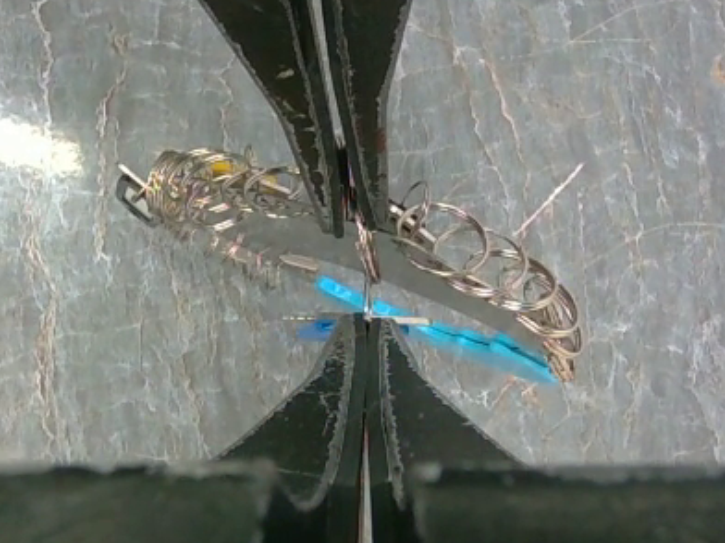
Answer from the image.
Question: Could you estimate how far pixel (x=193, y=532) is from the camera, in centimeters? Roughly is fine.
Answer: 3 cm.

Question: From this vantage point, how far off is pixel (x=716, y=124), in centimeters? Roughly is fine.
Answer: 47 cm.

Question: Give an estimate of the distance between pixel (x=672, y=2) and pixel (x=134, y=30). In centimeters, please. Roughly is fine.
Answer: 34 cm.

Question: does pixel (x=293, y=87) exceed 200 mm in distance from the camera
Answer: No.

